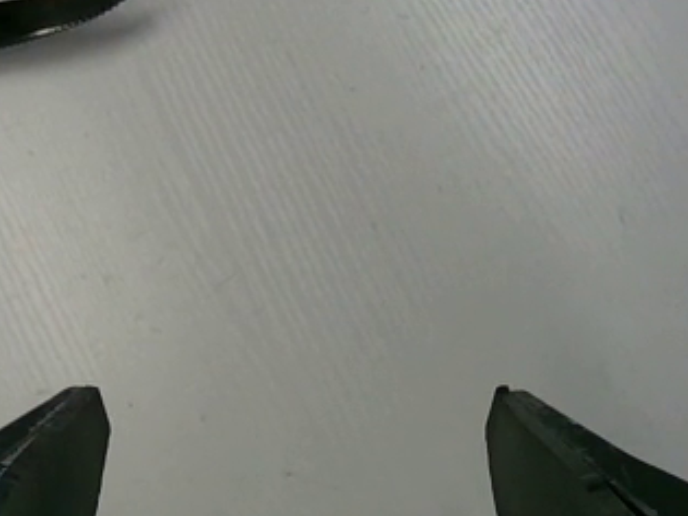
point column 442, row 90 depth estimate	30 cm.
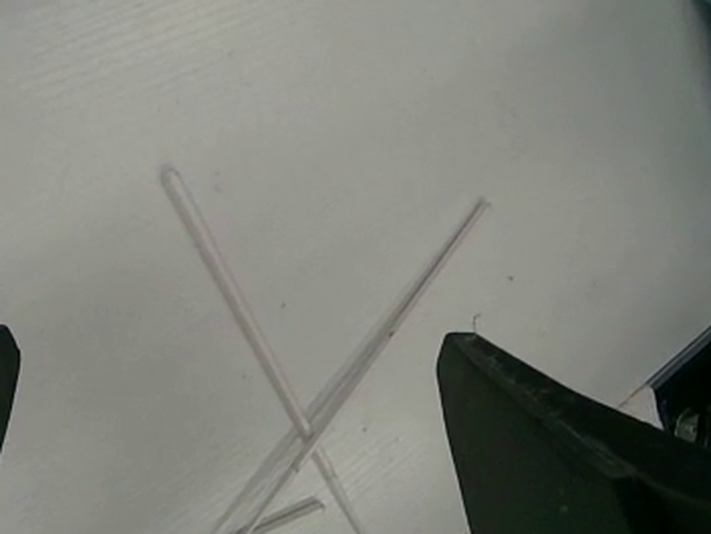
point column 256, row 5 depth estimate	36 cm.
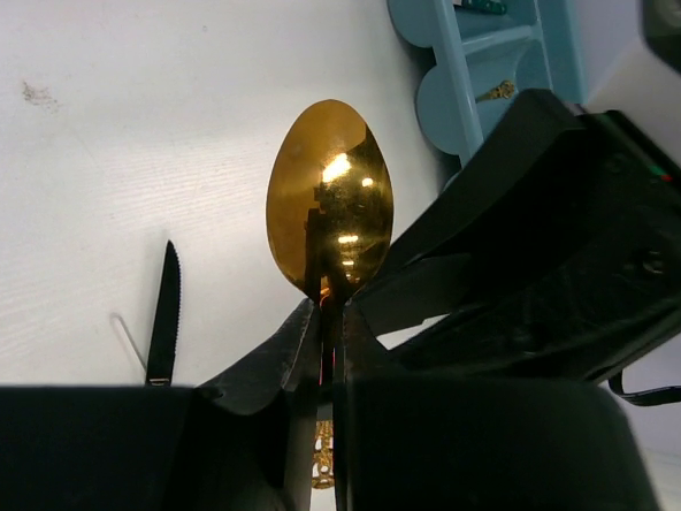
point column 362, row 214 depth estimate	12 cm.
